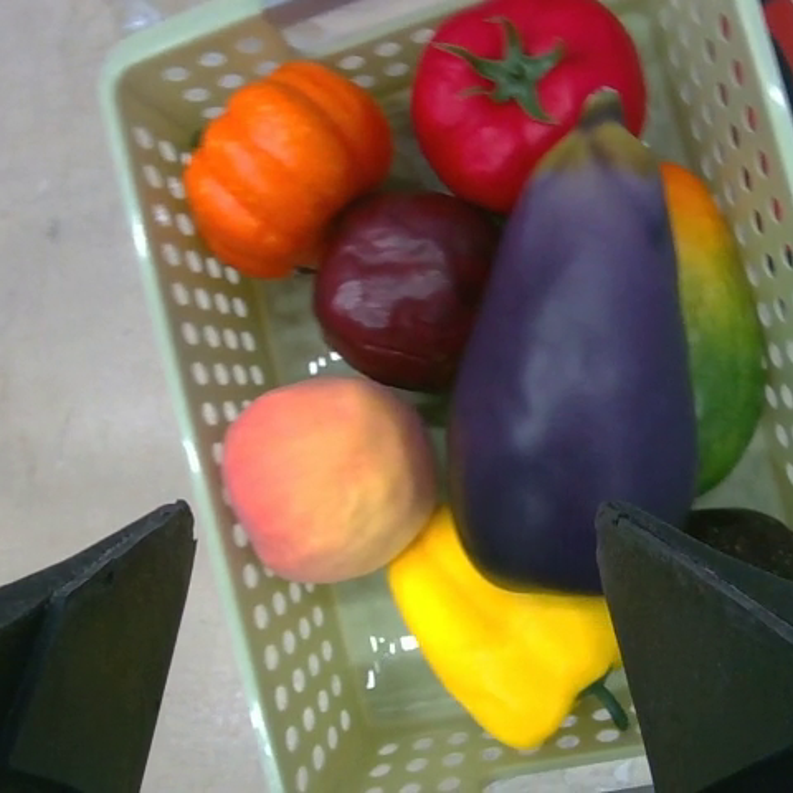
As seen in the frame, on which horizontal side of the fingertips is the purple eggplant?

right

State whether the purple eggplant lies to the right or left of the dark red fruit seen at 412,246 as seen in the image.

right

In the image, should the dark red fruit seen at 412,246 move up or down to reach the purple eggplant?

down

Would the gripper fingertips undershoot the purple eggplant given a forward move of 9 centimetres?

no

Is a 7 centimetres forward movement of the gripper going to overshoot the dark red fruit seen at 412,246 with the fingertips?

no

